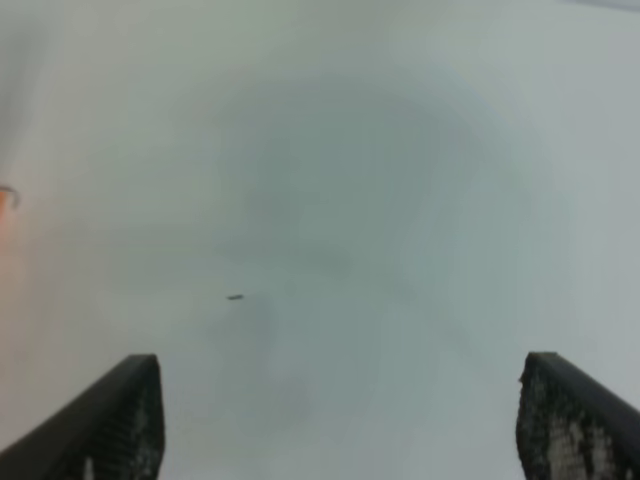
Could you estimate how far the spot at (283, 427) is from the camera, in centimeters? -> 28.1 cm
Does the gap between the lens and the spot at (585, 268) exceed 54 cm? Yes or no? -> no
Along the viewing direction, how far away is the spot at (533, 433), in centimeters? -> 8.8 cm
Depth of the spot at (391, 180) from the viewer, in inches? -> 13.2 in
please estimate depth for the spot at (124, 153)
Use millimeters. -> 330 mm
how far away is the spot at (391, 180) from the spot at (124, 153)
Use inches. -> 5.7 in
